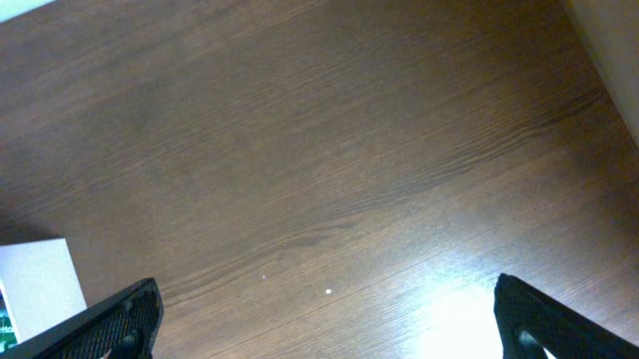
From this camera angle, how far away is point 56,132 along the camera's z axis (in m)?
0.402

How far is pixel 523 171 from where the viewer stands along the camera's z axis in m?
0.407

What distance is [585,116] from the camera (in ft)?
1.359

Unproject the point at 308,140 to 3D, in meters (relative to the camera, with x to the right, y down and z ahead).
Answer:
(-0.011, -0.048, 0.406)

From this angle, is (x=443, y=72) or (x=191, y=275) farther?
(x=443, y=72)

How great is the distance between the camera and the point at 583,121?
414mm

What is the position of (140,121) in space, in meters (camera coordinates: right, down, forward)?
(-0.221, -0.072, 0.404)

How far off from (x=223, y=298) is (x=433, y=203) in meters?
0.282

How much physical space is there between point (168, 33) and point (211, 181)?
0.202 metres

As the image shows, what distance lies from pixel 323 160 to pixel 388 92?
0.121 metres

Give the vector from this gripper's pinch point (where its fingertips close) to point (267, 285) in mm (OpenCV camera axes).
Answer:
(-59, 95, 295)

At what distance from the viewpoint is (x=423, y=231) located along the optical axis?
0.398m

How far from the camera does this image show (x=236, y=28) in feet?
1.369

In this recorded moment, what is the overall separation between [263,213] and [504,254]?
0.302m

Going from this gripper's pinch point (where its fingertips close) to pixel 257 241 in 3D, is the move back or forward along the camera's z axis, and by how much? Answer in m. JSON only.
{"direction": "forward", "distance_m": 0.299}

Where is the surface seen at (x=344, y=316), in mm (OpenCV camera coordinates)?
(34, 166, 389)

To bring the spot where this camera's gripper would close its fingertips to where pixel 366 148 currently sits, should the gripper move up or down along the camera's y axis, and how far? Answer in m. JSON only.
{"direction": "up", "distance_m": 0.073}

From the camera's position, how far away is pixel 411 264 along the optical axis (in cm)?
39.5

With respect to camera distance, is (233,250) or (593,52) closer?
(233,250)

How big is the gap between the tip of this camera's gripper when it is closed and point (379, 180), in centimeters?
32.0

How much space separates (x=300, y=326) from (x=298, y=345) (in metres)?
0.022

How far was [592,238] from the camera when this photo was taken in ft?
1.317

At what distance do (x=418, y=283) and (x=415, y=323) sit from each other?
0.156 feet

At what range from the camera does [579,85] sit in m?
0.418
